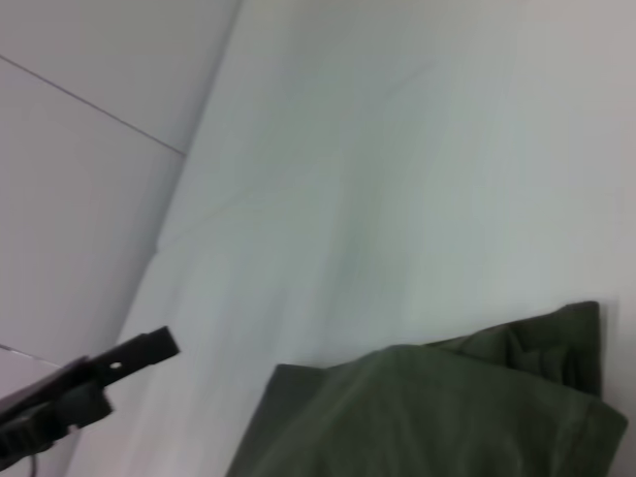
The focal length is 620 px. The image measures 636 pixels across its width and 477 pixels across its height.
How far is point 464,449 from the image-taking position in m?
0.231

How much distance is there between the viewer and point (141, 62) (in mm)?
1071

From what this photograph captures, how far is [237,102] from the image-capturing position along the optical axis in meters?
0.924

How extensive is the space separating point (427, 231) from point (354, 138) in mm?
174

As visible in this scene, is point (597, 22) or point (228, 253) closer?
point (597, 22)

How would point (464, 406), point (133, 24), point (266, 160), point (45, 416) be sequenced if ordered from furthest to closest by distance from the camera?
1. point (133, 24)
2. point (266, 160)
3. point (45, 416)
4. point (464, 406)

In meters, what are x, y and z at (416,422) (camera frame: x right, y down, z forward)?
(0.039, 0.074, 0.251)

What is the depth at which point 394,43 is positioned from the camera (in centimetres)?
56.3

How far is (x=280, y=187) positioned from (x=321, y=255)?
15.9cm

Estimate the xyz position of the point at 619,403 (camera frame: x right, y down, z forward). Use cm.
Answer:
(11.8, 6.4, 24.6)

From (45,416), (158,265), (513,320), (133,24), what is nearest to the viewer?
(513,320)

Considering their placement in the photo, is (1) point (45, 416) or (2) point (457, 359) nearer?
(2) point (457, 359)

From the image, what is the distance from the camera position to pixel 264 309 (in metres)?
0.548

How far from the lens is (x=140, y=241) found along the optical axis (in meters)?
1.012

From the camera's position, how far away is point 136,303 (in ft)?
3.004

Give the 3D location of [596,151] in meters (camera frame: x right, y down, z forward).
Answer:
(0.138, -0.043, 0.313)

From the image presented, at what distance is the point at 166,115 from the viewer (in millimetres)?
1078

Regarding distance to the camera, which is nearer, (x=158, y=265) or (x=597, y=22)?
(x=597, y=22)

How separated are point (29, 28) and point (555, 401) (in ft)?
3.266

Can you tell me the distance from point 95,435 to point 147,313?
16.3 centimetres

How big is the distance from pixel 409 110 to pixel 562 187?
18.9 cm

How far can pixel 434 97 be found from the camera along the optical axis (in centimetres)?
46.4

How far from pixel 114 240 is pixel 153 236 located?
2.45 inches
